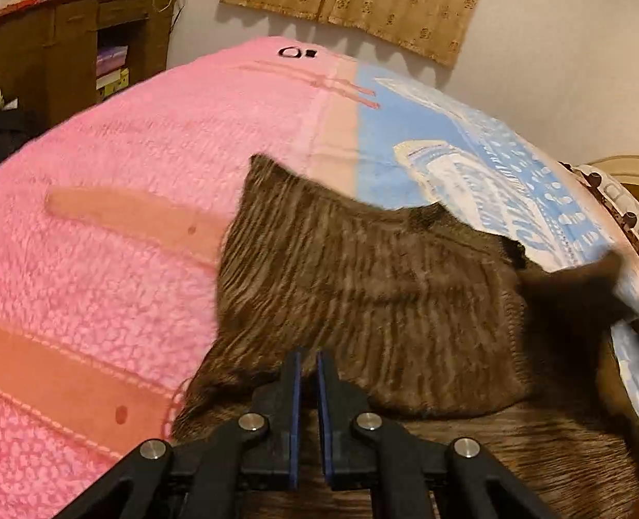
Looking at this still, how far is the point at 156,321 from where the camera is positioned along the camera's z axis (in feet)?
0.46

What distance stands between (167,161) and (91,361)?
175 mm

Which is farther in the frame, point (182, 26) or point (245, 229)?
point (182, 26)

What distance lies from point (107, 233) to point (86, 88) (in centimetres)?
163.2

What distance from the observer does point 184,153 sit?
0.807 ft

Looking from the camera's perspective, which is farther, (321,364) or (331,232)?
(331,232)

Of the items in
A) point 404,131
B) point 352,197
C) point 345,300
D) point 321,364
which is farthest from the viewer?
point 404,131

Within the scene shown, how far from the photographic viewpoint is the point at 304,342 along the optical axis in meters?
0.15

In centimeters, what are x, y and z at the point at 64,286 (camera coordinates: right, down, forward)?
(-13.5, 1.2, 13.1)

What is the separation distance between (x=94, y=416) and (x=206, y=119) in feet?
0.99

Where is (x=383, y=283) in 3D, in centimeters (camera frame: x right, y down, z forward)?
(4.1, 1.5, 20.3)

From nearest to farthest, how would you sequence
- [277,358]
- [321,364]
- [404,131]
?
[321,364] → [277,358] → [404,131]

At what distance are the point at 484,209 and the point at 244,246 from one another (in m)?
0.30

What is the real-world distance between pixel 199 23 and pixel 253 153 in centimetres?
202.4

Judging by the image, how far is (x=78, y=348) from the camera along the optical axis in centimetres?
11.2

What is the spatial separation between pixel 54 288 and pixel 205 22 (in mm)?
2157

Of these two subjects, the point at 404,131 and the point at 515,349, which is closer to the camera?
the point at 515,349

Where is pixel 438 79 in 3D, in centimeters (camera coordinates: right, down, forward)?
(72.7, -109.2, 162.7)

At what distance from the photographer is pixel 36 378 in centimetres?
9.2

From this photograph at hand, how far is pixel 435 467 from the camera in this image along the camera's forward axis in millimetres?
62

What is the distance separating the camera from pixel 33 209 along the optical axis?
0.16 meters

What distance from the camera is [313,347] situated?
15.3cm

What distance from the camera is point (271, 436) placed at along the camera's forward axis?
2.82 inches
